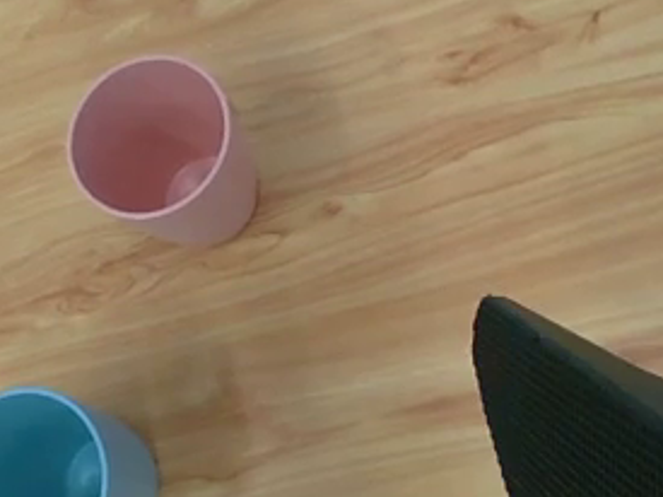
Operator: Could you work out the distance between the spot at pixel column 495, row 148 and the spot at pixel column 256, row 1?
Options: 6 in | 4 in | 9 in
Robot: 6 in
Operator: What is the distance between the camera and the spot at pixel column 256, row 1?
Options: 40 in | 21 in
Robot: 21 in
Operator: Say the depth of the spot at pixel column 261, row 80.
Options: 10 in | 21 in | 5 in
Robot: 21 in
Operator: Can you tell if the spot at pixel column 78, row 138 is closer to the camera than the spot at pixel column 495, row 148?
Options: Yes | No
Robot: Yes
